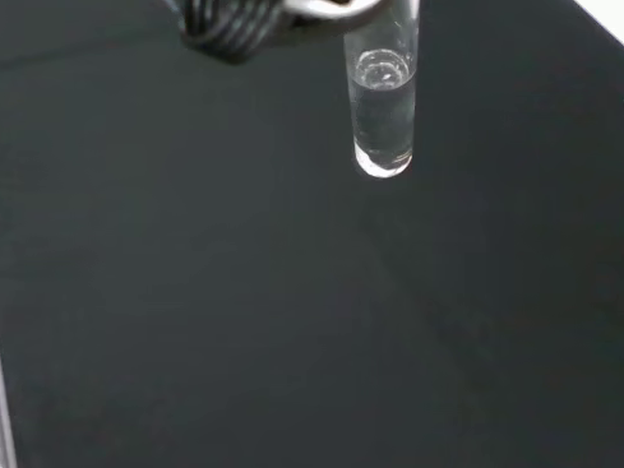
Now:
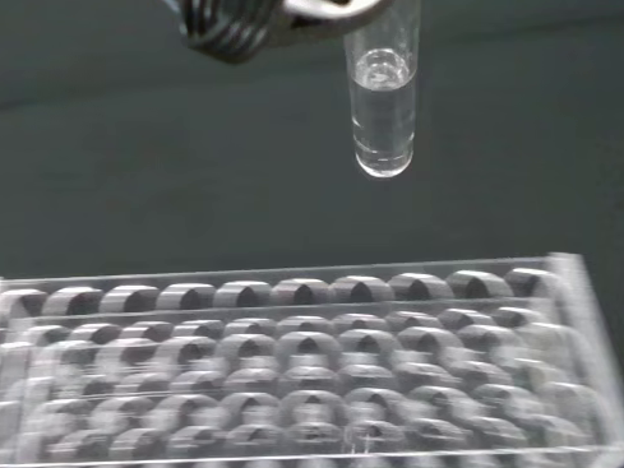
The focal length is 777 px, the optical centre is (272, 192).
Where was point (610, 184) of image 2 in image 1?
[87, 190]
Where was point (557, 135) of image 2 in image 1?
[40, 152]
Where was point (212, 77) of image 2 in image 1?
out of view
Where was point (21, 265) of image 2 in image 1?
out of view
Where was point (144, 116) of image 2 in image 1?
out of view
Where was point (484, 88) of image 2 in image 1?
out of view
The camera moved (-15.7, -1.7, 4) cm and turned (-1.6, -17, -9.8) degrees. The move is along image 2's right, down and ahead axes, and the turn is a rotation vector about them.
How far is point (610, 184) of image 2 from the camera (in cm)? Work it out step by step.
In image 1: (87, 190)
Lens distortion: small
With the camera's turn undone = (87, 190) rotated by (1.6, 17, 9.8) degrees = (325, 157)
Parallax in x = 325 − 610 = -285 px
Pixels from centre = 325 − 272 = 53 px
Depth = (focal length × move right − pixels from centre × move ahead) ÷ parallax = (777 × (-15.7) − 53 × 4) ÷ (-285) = (-12198.9 − 212) ÷ (-285) = -12410.9 ÷ (-285) = 43.5 cm
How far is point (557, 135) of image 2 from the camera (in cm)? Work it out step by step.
In image 1: (40, 152)
Lens distortion: small
With the camera's turn undone = (40, 152) rotated by (1.6, 17, 9.8) degrees = (287, 114)
Parallax in x = 287 − 557 = -270 px
Pixels from centre = 287 − 272 = 15 px
Depth = (focal length × move right − pixels from centre × move ahead) ÷ parallax = (777 × (-15.7) − 15 × 4) ÷ (-270) = (-12198.9 − 60) ÷ (-270) = -12258.9 ÷ (-270) = 45.4 cm
